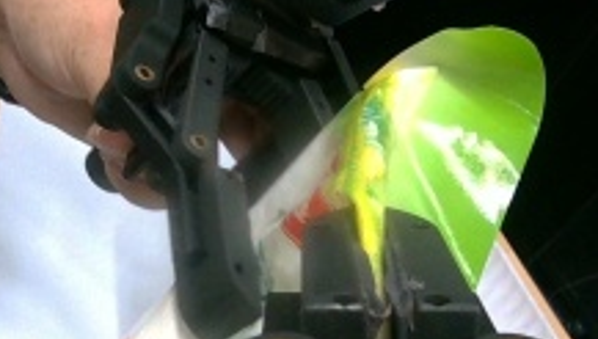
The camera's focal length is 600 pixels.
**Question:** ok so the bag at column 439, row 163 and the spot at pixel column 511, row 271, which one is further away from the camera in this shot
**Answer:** spot at pixel column 511, row 271

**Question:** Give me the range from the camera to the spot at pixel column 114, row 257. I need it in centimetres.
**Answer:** 41.9

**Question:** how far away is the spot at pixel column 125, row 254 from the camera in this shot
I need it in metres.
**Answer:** 0.425

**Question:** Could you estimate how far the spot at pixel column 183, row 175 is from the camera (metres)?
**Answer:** 0.156

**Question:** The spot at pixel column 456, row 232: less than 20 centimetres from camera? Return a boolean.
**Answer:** True

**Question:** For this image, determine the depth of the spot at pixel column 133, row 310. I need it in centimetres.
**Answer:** 39.0

